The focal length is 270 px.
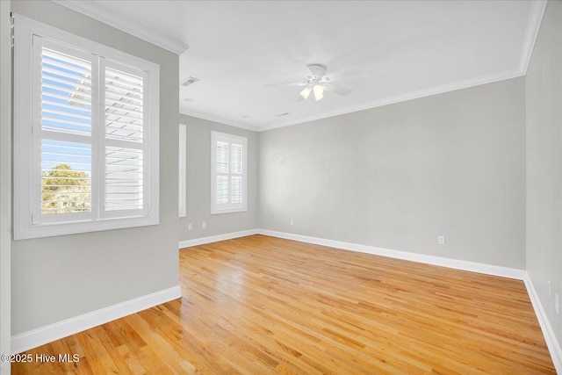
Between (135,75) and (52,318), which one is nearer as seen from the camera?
(52,318)

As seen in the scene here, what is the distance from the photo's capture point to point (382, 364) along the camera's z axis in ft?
5.97

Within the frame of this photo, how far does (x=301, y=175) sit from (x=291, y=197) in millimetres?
559

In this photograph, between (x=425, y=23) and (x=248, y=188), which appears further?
(x=248, y=188)

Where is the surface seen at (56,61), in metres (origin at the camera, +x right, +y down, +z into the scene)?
(-1.79, -1.01, 2.12)

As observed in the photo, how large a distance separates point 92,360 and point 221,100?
391 cm

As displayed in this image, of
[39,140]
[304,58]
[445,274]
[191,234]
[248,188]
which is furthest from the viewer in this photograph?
[248,188]

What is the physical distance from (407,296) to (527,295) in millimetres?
1324

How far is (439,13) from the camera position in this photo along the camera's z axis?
2.32 meters

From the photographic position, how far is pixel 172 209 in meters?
2.85

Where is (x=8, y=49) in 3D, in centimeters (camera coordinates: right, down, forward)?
(-166, -84, 162)

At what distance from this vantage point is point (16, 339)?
191 centimetres

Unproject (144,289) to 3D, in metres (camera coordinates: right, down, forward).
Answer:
(-1.35, 1.00, 2.63)

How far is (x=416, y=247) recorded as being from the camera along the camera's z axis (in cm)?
427

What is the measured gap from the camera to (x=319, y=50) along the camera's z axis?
2.91 meters

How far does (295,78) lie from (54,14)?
2.52 meters

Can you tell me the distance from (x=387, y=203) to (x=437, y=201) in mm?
764

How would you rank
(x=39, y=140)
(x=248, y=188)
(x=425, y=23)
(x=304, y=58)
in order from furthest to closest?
(x=248, y=188), (x=304, y=58), (x=425, y=23), (x=39, y=140)

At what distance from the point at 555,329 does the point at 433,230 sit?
229cm

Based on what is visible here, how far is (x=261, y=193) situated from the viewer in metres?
6.71

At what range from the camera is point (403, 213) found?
4.41 m

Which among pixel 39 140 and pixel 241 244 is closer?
pixel 39 140

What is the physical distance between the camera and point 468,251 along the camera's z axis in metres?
3.80
